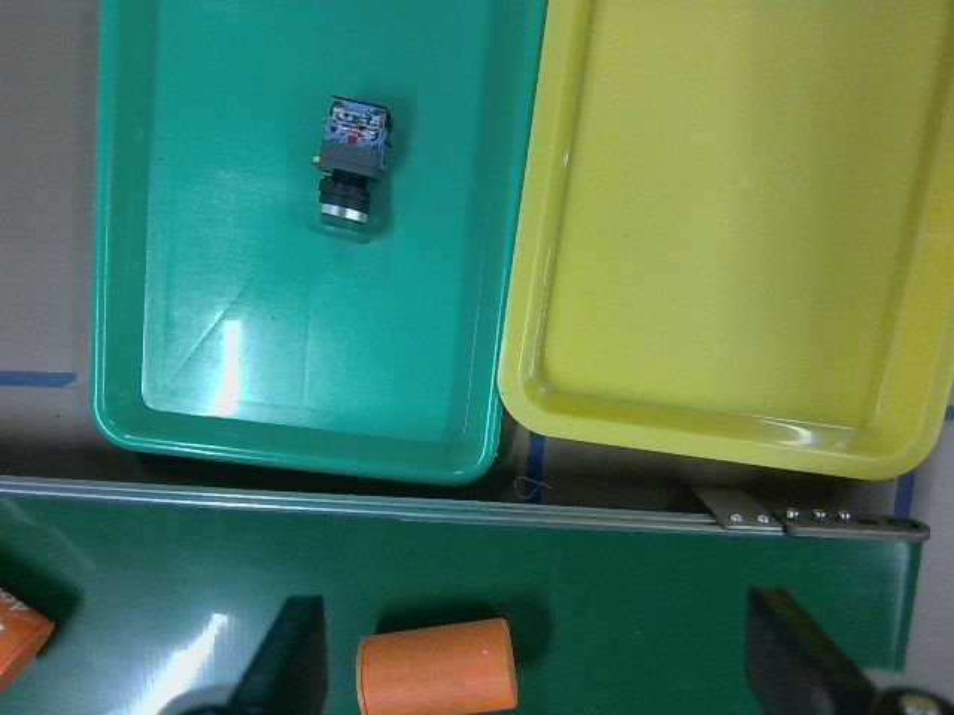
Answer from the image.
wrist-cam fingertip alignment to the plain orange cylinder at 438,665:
1.4 in left, 4.9 in down
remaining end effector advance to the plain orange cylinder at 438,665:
7.6 in
